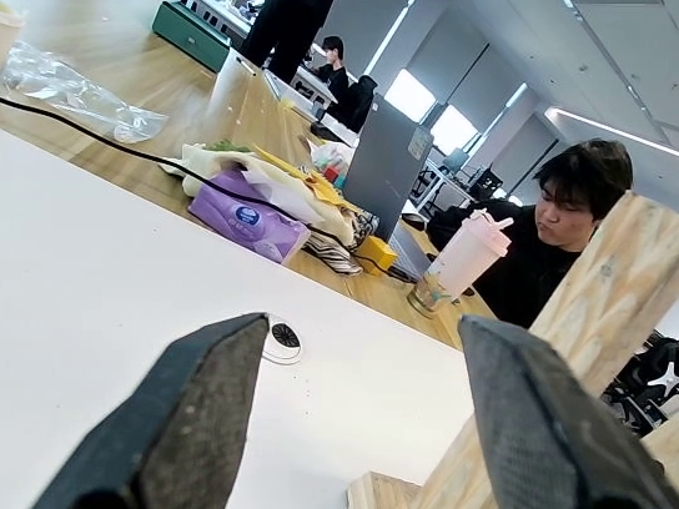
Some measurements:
How much distance lies between the spot at pixel (91, 164) and the spot at pixel (522, 372), point to point, in centimetres?

45.0

In this picture, how far from the camera is the spot at pixel (215, 469), in centimetres?

6.6

What's the camera's distance to the spot at pixel (677, 246), in centimetres?

13.4

Please identify which of the spot at pixel (91, 164) and the spot at pixel (187, 474) is nearest the camera.

spot at pixel (187, 474)

How far into the scene is the spot at pixel (522, 372), counting from the camera, in centimetres?

6.4

distance from camera to the spot at pixel (50, 457), in centimetres?

17.2

Find the depth of the spot at pixel (56, 76). Answer in centimetres.

49.6

